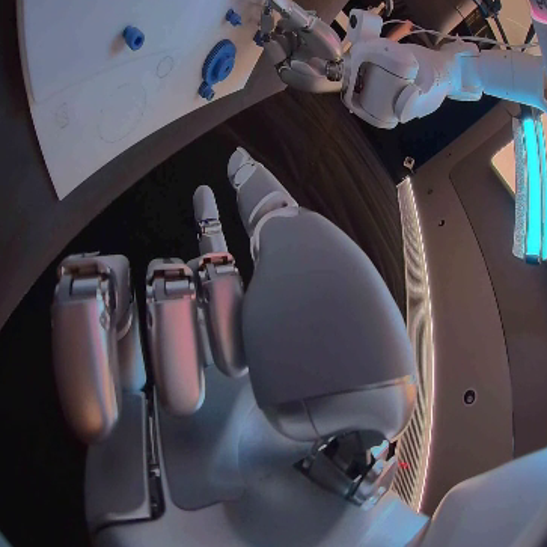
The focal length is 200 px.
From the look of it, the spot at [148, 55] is 121 mm from the camera.
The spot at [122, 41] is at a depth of 83 mm.
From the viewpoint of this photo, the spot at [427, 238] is 1804 mm away.
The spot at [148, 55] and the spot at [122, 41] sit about 46 mm from each other.
